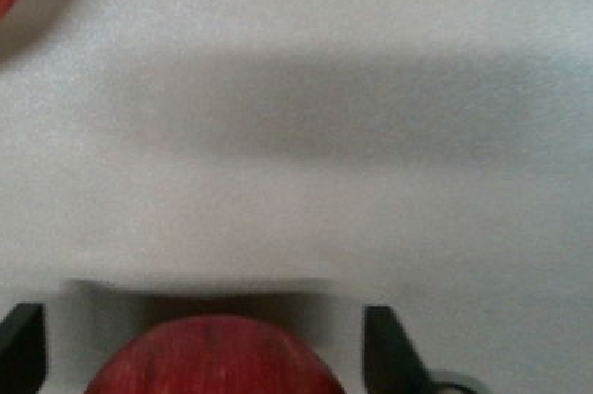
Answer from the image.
Is the apple at pixel x=208, y=391 less than 0.1 m away from the gripper tips or not? Reply YES or NO.
YES.

